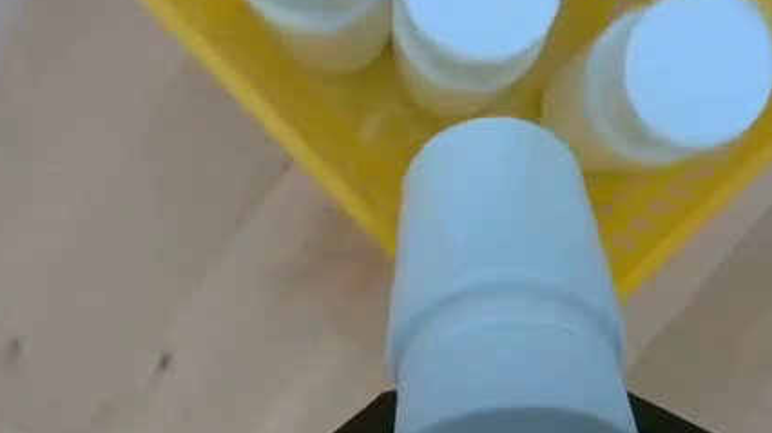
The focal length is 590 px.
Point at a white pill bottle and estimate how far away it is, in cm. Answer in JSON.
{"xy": [501, 317], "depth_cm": 8.4}
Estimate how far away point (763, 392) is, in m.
0.23
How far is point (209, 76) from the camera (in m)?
0.20
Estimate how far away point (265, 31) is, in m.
0.16
